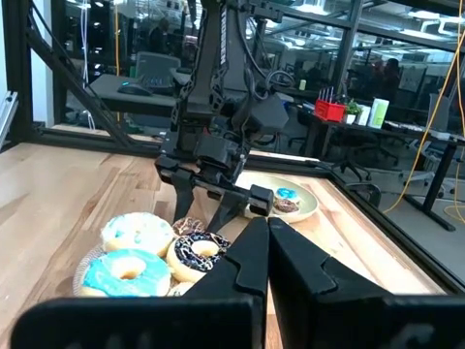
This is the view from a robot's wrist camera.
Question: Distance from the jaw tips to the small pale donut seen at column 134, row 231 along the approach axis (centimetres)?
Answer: Around 22.8 cm

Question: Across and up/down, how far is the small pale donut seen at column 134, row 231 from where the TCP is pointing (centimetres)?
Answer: 13.5 cm to the left, 13.6 cm down

